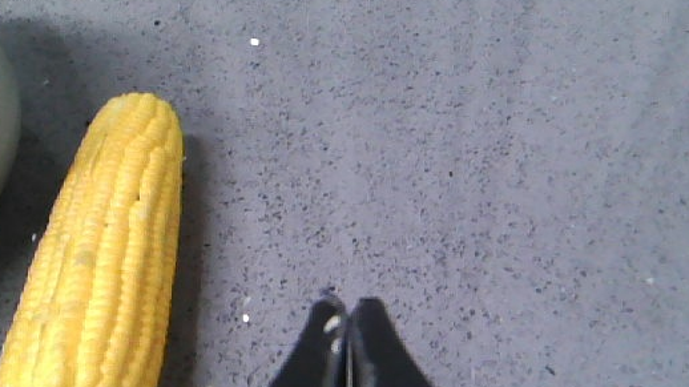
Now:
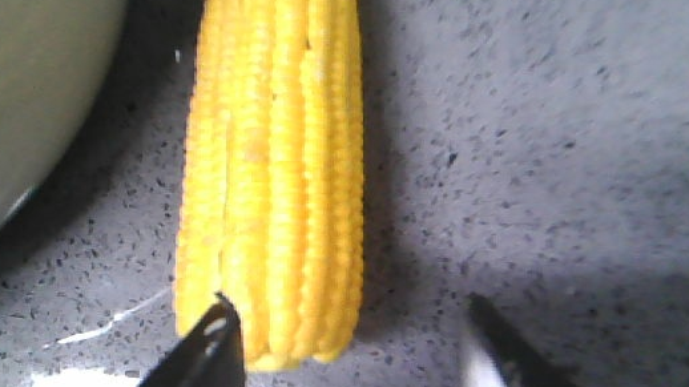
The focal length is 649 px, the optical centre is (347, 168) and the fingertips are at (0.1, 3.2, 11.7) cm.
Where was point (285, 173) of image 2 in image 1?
[106, 273]
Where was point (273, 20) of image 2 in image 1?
[114, 181]
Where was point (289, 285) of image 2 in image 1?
[97, 348]
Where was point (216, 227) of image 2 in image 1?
[43, 309]
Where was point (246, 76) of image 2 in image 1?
[87, 213]
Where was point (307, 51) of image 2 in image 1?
[137, 201]
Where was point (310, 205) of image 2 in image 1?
[122, 297]
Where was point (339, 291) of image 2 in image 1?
[137, 363]
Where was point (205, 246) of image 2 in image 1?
[31, 324]
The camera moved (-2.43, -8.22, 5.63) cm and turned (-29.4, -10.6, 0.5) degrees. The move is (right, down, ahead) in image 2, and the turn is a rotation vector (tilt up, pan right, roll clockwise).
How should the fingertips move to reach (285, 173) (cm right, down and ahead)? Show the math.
Match in image 1: (106, 273)
Lens distortion: small
Without the rotation = (106, 273) rotated by (29.4, 10.6, -0.5) degrees = (229, -67)
Parallax in y = -67 - 173 = -240 px
Pixels from centre = -67 - 168 = -235 px
Depth = (focal length × move down - pixels from centre × move ahead) / parallax = (649 × (-8.22) - (-235) × 5.63) / (-240) = (-5334.78 - (-1323.05)) / (-240) = -4011.73 / (-240) = 16.7 cm
Right of the camera = (x - centre x) × depth / focal length = (285 - 347) × 16.7 / 649 = -1.6 cm
Down from the camera = (y - centre y) × depth / focal length = (173 - 168) × 16.7 / 649 = 0.1 cm
From the fingertips = (right, down, depth) - fingertips = (-1.6, 0.1, 16.7) - (0.1, 3.2, 11.7) = (-1.7, -3.1, 5.0) cm
Between the fingers? no
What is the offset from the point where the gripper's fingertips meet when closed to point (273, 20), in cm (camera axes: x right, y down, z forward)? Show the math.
Match in image 1: (114, 181)
Lens distortion: small
Without the rotation = (114, 181) rotated by (29.4, 10.6, -0.5) degrees = (223, -171)
Parallax in y = -171 - 20 = -191 px
Pixels from centre = -171 - 168 = -339 px
Depth = (focal length × move down - pixels from centre × move ahead) / parallax = (649 × (-8.22) - (-339) × 5.63) / (-191) = (-5334.78 - (-1908.57)) / (-191) = -3426.21 / (-191) = 17.9 cm
Right of the camera = (x - centre x) × depth / focal length = (273 - 347) × 17.9 / 649 = -2.0 cm
Down from the camera = (y - centre y) × depth / focal length = (20 - 168) × 17.9 / 649 = -4.1 cm
From the fingertips = (right, down, depth) - fingertips = (-2.0, -4.1, 17.9) - (0.1, 3.2, 11.7) = (-2.1, -7.3, 6.2) cm
Between the fingers? no
